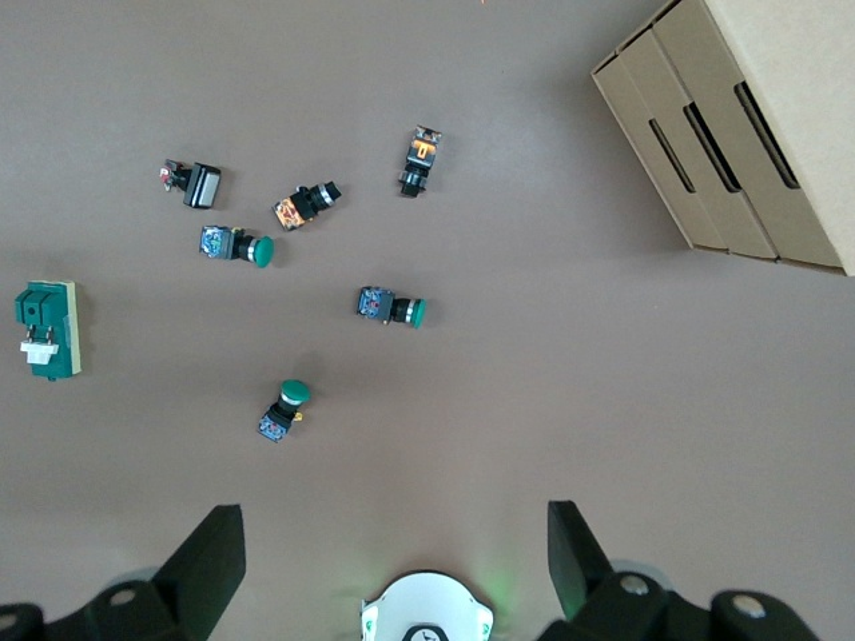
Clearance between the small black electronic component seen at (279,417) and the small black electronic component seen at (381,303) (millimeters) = 120
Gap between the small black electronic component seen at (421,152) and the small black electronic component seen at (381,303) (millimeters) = 111
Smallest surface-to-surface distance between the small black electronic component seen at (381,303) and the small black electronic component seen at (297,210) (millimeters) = 100
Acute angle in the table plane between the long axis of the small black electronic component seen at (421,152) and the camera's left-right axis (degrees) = 72
